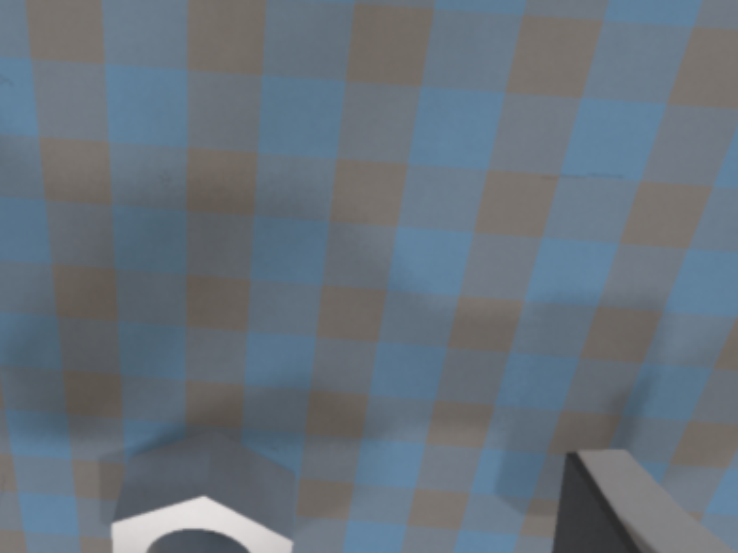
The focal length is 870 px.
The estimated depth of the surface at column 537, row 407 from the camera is 0.158 m.
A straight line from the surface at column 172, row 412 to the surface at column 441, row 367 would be 0.049 m long.
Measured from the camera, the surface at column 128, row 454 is 0.161 m away.
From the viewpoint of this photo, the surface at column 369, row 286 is 0.143 m away.
